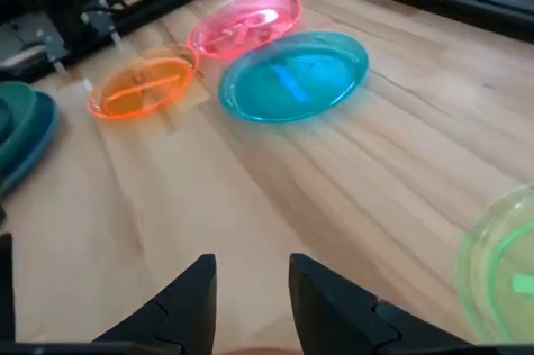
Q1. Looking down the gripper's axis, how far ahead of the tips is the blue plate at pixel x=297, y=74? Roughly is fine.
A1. 33 centimeters

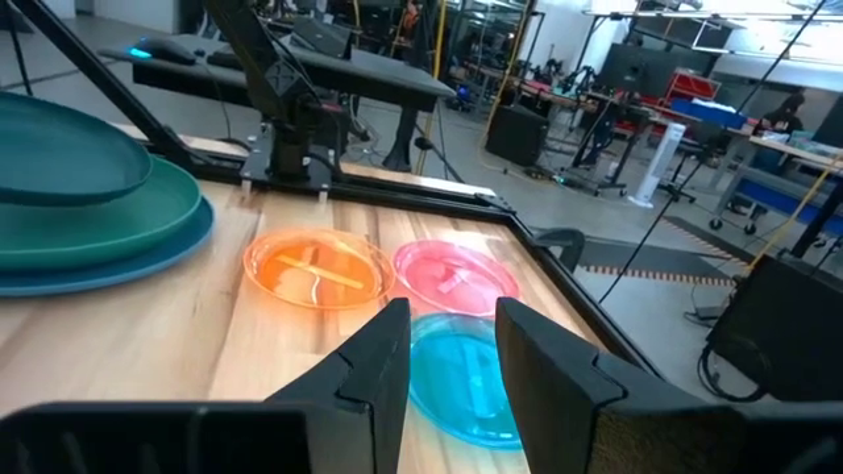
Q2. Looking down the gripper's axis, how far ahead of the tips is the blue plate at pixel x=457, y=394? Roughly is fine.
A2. 19 centimeters

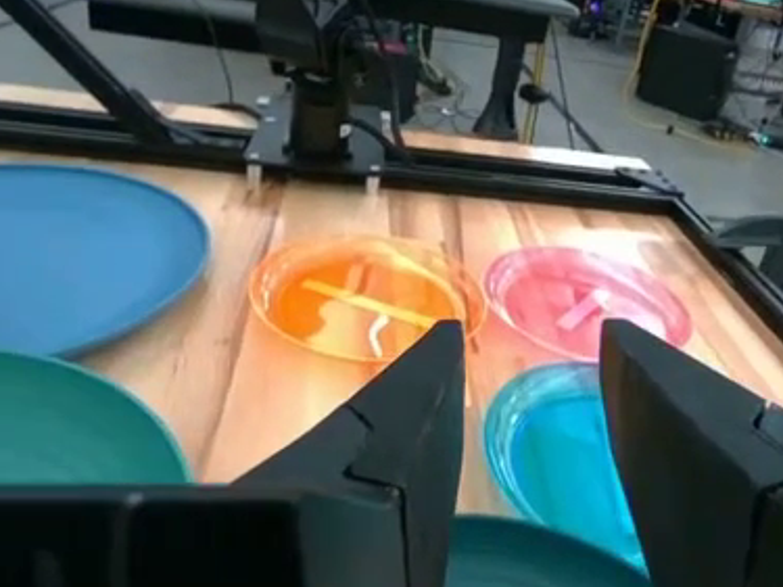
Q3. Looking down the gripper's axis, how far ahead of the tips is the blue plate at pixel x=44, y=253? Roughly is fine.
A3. 31 centimeters

